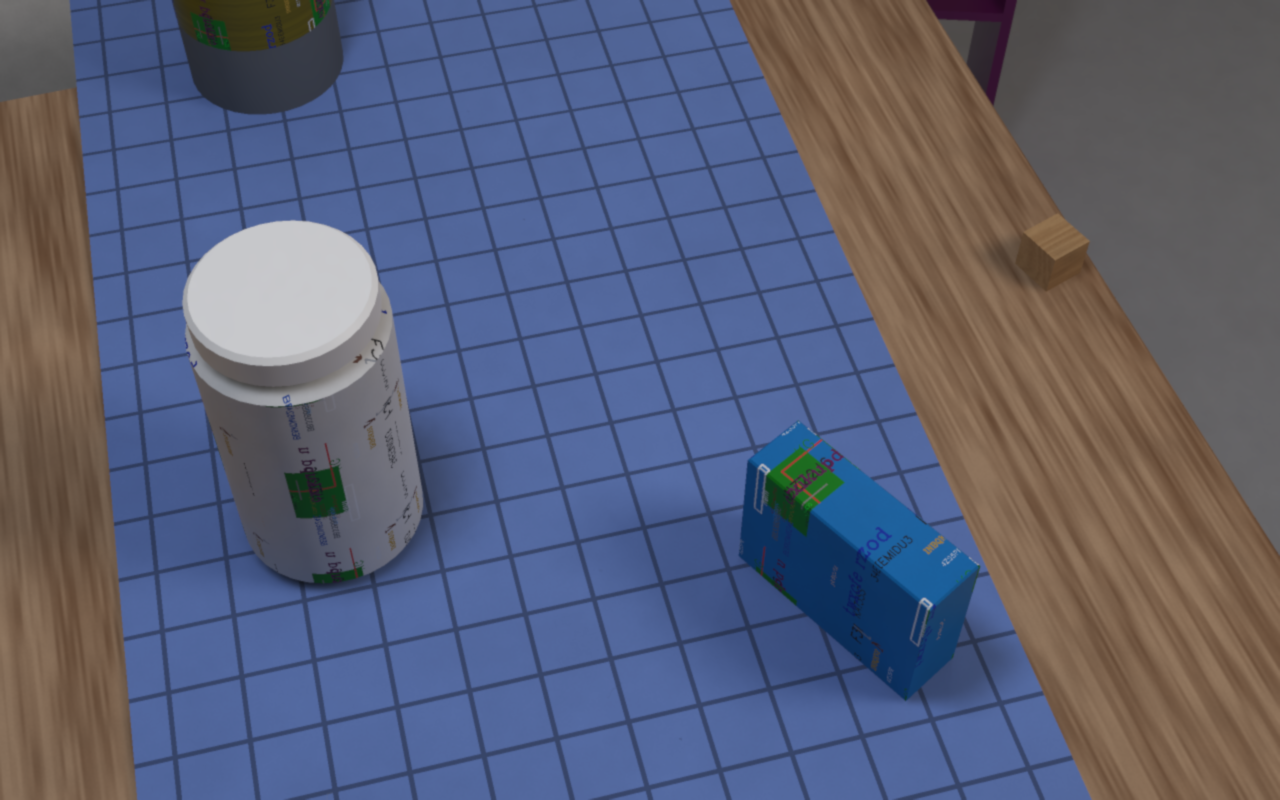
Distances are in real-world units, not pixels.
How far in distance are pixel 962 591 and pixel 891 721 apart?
6.5 centimetres

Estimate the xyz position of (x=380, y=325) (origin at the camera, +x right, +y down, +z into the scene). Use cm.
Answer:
(-9.0, -2.6, 59.3)

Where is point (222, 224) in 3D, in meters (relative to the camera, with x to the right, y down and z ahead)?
(-0.194, -0.081, 0.790)

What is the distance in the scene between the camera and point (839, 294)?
2.510 ft

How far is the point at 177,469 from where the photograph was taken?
0.70 m

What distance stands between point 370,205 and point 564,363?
13.3cm

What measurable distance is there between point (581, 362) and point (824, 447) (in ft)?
0.49

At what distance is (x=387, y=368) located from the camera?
1.964 feet

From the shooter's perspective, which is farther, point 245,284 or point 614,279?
point 614,279

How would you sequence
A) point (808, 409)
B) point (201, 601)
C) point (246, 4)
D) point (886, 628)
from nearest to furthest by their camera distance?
1. point (886, 628)
2. point (201, 601)
3. point (808, 409)
4. point (246, 4)

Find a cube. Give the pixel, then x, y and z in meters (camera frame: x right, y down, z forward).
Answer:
[1052, 252], at (0.183, -0.066, 0.757)

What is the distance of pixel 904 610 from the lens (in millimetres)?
601

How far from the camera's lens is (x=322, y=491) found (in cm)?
61.6

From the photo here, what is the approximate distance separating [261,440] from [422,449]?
126mm

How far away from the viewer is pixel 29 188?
0.81 m

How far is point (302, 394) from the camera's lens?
0.57 m

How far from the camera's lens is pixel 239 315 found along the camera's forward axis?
22.56 inches

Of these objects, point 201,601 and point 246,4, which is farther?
point 246,4
